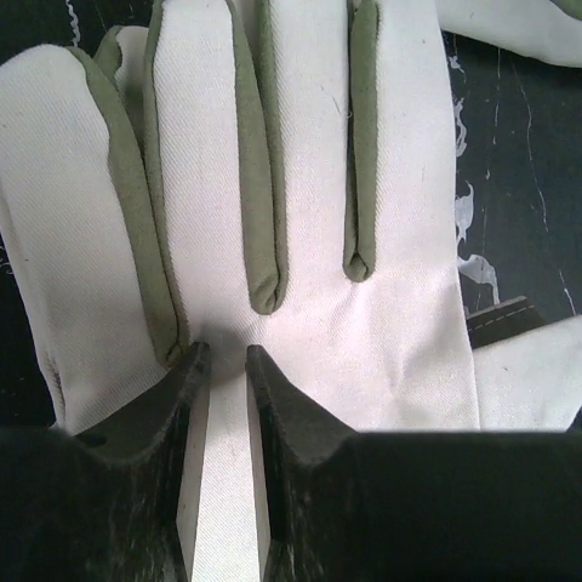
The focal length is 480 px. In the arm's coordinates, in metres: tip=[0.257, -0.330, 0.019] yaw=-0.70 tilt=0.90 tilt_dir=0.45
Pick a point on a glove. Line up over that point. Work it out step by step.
Glove: pixel (284, 223)
Spot straight below the gripper: (226, 354)
Error right in the image ~ 0.011 m
Error up in the image ~ 0.040 m
Image right, in the arm's axes = (cos(yaw), sin(yaw)) = (cos(-0.70), sin(-0.70)) = (0.765, -0.644)
Image up, in the arm's axes = (-sin(yaw), cos(yaw)) = (0.644, 0.765)
Move = error right * image right + error up * image up = 0.011 * (0.765, -0.644) + 0.040 * (0.644, 0.765) = (0.034, 0.024) m
Goal = tip + move = (0.257, -0.330) + (0.034, 0.024) = (0.291, -0.306) m
Length of the move = sqrt(0.034**2 + 0.024**2) = 0.042 m
Lined up before the move (within 0.02 m)? 0.042 >= 0.02, so no
